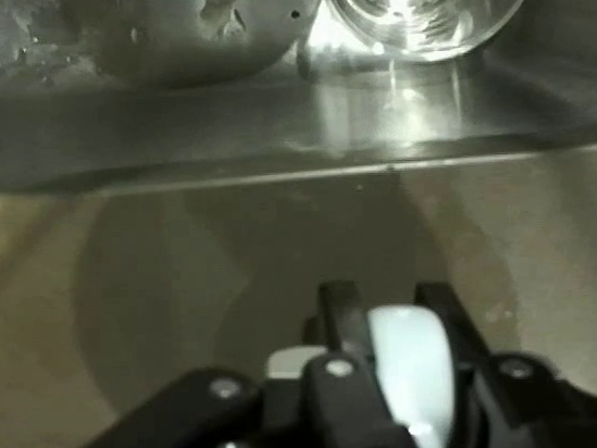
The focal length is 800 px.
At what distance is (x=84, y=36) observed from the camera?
355 millimetres

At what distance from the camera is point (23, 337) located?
7.77 inches

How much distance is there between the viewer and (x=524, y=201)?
190mm

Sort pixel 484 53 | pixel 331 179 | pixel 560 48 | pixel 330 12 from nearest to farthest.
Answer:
pixel 331 179 < pixel 560 48 < pixel 484 53 < pixel 330 12

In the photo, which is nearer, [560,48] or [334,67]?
[560,48]

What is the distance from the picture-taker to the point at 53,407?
202 millimetres

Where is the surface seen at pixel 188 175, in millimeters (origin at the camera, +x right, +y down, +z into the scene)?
(-27, -12, 193)

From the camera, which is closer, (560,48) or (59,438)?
(59,438)

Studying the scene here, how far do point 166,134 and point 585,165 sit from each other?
15.2cm

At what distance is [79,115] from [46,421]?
165 mm

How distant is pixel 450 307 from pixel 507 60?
0.555 feet

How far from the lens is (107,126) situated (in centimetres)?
30.8

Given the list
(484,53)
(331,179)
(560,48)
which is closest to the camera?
(331,179)

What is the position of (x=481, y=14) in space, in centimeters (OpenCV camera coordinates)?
(7.0, -8.1, 31.9)

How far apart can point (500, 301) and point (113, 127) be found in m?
0.173

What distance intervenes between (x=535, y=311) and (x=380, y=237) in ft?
0.139

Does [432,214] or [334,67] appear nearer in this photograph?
[432,214]

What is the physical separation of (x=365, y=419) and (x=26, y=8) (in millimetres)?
303

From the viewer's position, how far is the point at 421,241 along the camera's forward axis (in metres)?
0.192

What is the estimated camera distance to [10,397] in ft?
0.661

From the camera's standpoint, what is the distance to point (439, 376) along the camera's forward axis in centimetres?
14.1

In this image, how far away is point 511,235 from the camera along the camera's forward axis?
7.56 inches

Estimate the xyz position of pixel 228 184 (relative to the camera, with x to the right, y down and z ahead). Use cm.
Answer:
(-1.7, -0.9, 18.9)
